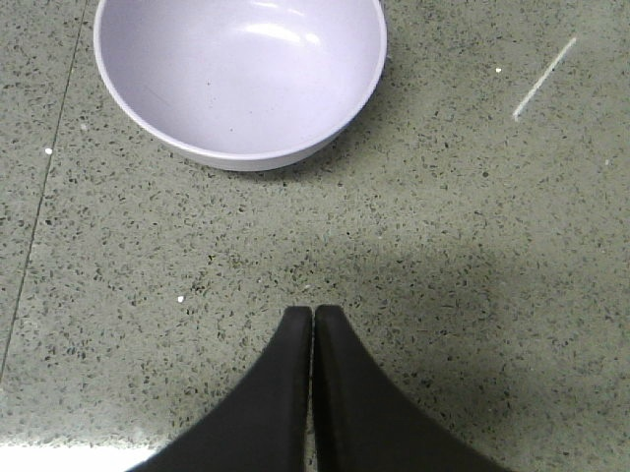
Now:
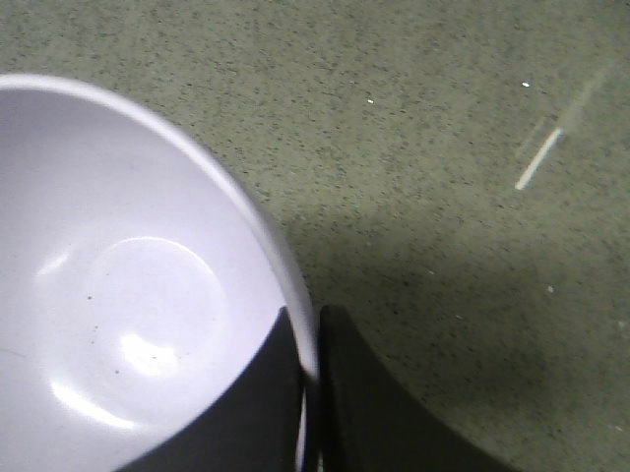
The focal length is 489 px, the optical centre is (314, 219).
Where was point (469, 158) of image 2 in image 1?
[519, 15]
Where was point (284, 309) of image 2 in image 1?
moved
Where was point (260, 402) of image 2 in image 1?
on the gripper
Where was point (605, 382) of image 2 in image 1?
out of view
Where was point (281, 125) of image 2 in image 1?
out of view
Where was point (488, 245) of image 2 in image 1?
[540, 108]
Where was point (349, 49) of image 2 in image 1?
out of view
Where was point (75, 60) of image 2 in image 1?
out of view
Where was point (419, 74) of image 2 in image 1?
out of view
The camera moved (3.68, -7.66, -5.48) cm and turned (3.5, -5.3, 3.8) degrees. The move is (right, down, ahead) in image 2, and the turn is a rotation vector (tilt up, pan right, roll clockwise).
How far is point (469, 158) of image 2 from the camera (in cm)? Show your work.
In image 1: (519, 15)
Lens distortion: small
Corrected for the turn = (519, 15) rotated by (-3.5, 5.3, -3.8) degrees = (555, 27)
Parallax in y = 27 - 158 = -131 px
Pixels from centre = 27 - 219 = -192 px
Depth = (focal length · move down - pixels from centre · move ahead) / parallax = (489 · (-7.66) - (-192) · (-5.48)) / (-131) = (-3745.74 - 1052.16) / (-131) = -4797.9 / (-131) = 36.6 cm
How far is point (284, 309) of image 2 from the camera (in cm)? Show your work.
In image 1: it moved, so can't triangulate
Depth by eye ≈ 11.3 cm
